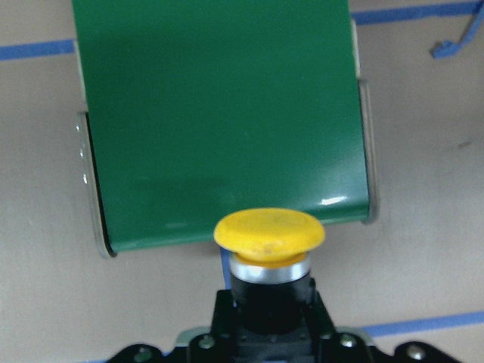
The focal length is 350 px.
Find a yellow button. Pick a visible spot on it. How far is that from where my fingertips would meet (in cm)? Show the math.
Where the fingertips would meet: pixel (271, 308), depth: about 16.0 cm
Yellow button: pixel (273, 236), depth: about 12.7 cm
Forward = object depth - fingertip depth = 12.7 - 16.0 = -3.3 cm
Right of the fingertips: about -0.2 cm
Down from the fingertips: about -3.8 cm
Total distance = sqrt(forward^2 + right^2 + down^2) = sqrt((-3.3)^2 + (-0.2)^2 + (-3.8)^2) = 5.0 cm
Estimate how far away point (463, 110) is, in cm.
27.4
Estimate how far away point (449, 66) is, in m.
0.272
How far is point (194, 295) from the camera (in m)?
0.272
